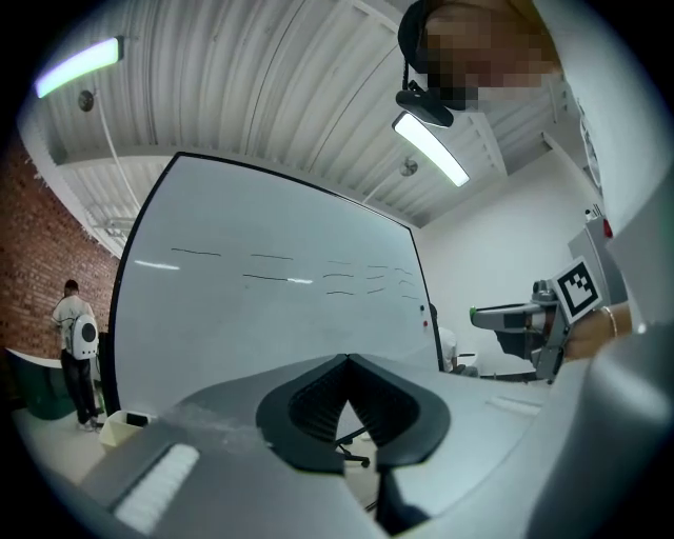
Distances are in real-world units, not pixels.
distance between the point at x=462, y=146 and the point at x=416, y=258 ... 56.6 in
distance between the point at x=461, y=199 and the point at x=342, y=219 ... 86.4 in
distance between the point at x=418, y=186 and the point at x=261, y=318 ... 81.6 in
